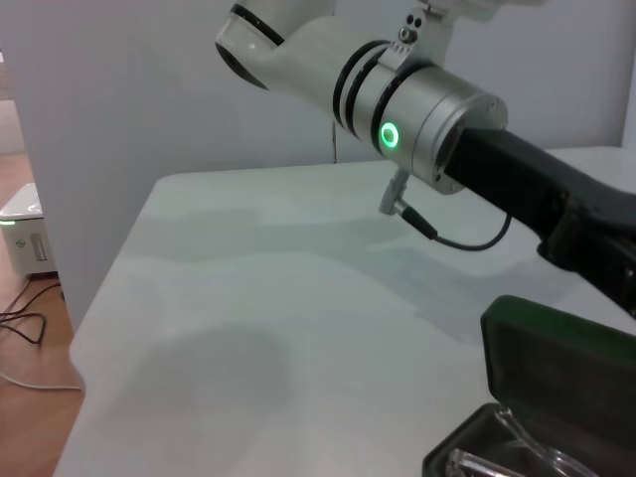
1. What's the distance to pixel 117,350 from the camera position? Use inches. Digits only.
15.6
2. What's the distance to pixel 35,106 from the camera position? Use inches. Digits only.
29.0
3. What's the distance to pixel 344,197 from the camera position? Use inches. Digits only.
25.8
